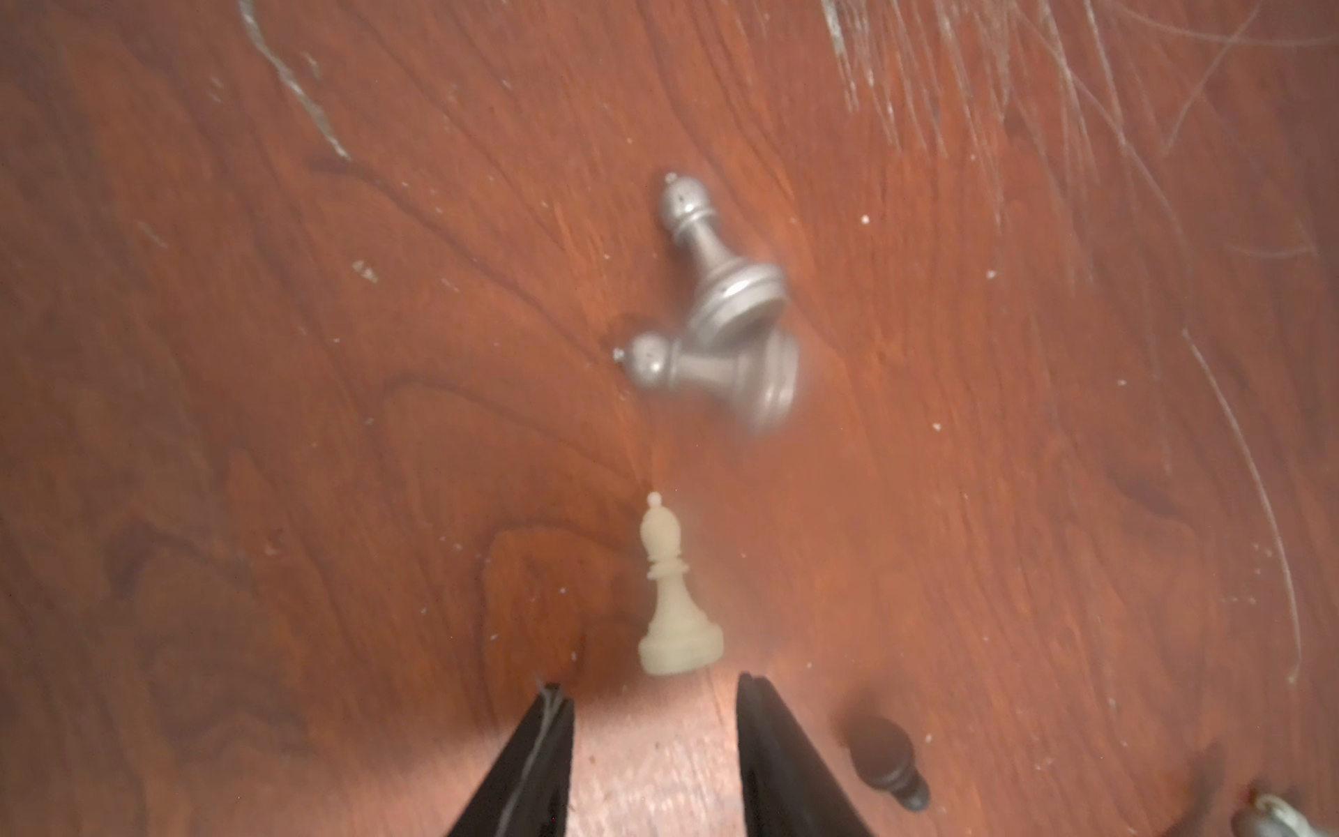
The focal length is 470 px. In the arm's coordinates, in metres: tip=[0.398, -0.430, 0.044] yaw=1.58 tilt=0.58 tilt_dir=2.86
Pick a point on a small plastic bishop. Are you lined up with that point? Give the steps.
Small plastic bishop: pixel (671, 594)
Spot straight below the gripper: (650, 662)
Error right in the image ~ 0.006 m
Error up in the image ~ 0.014 m
Image right, in the arm's axes = (cos(yaw), sin(yaw)) = (cos(1.58), sin(1.58)) = (-0.009, 1.000)
Image up, in the arm's axes = (-sin(yaw), cos(yaw)) = (-1.000, -0.009)
Move = error right * image right + error up * image up = 0.006 * (-0.009, 1.000) + 0.014 * (-1.000, -0.009) = (-0.014, 0.006) m
Goal = tip + move = (0.398, -0.430) + (-0.014, 0.006) = (0.384, -0.424) m
Distance to move = sqrt((-0.014)**2 + 0.006**2) = 0.015 m
Lined up (within 0.02 m)? 0.015 < 0.02, so yes
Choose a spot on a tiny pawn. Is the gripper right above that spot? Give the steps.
Tiny pawn: pixel (887, 762)
Spot straight below the gripper: (650, 662)
Error right in the image ~ 0.068 m
Error up in the image ~ -0.034 m
Image right, in the arm's axes = (cos(yaw), sin(yaw)) = (cos(1.58), sin(1.58)) = (-0.009, 1.000)
Image up, in the arm's axes = (-sin(yaw), cos(yaw)) = (-1.000, -0.009)
Move = error right * image right + error up * image up = 0.068 * (-0.009, 1.000) + (-0.034) * (-1.000, -0.009) = (0.033, 0.068) m
Goal = tip + move = (0.398, -0.430) + (0.033, 0.068) = (0.431, -0.362) m
Distance to move = sqrt(0.033**2 + 0.068**2) = 0.076 m
Lined up (within 0.02 m)? 0.076 >= 0.02, so no
